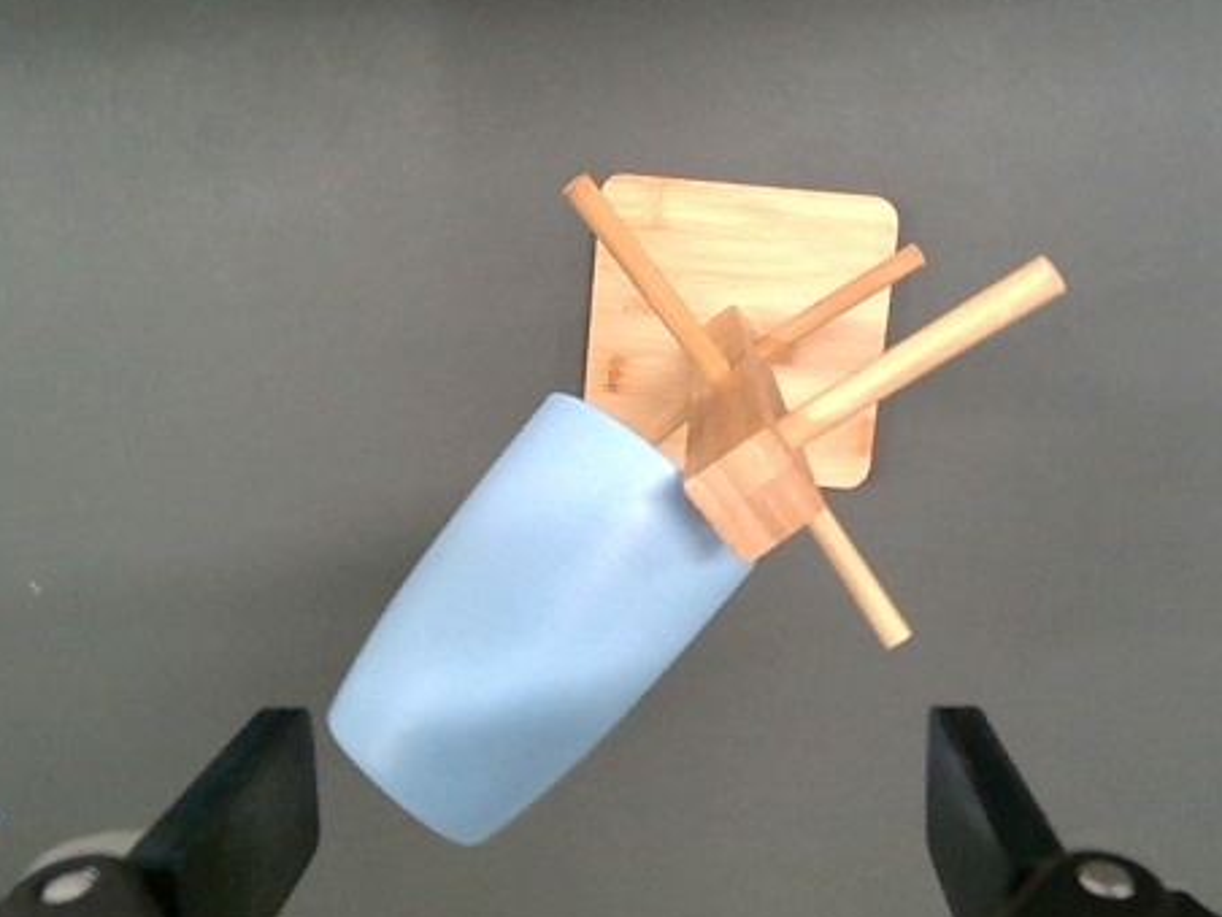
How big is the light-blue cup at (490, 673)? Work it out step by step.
Real size ≈ 10.7 cm
Edge pixels: (391, 793), (668, 461)
Size in pixels = √((668 − 391)² + (793 − 461)²) = 432 px
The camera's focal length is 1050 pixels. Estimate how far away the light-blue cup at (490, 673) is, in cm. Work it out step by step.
Depth = focal length × real size ÷ size in pixels = 1050 × 10.7 ÷ 432 = 26.0 cm
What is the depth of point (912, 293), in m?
0.58
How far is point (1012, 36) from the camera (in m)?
0.56
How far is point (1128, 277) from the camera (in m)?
0.57
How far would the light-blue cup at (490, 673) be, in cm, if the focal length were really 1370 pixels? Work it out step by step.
Depth = focal length × real size ÷ size in pixels = 1370 × 10.7 ÷ 432 = 33.9 cm
